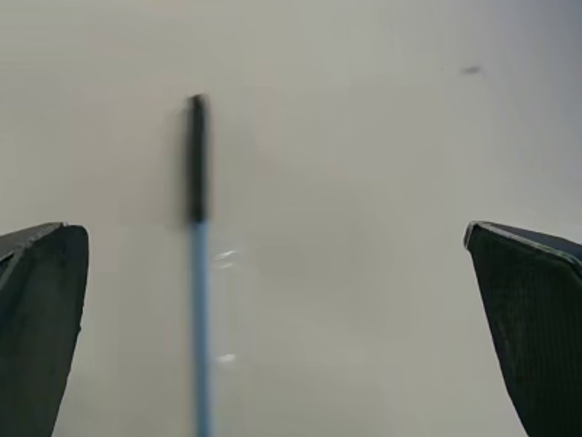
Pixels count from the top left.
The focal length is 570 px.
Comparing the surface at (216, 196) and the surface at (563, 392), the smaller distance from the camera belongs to the surface at (563, 392).
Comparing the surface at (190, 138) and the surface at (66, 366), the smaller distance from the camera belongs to the surface at (66, 366).
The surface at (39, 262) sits 0.074 m from the camera.
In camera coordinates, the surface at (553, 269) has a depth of 0.077 m.
